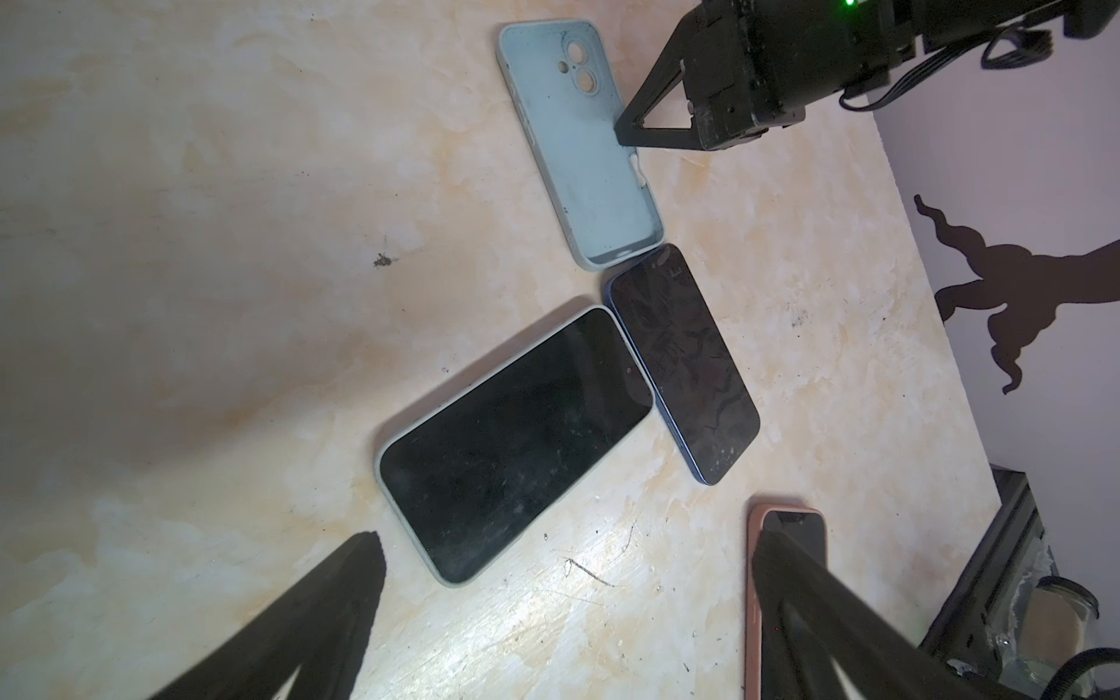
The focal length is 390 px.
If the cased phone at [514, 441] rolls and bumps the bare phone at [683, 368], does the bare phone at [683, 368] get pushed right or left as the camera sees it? right
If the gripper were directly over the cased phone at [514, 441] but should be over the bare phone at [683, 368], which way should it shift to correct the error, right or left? right
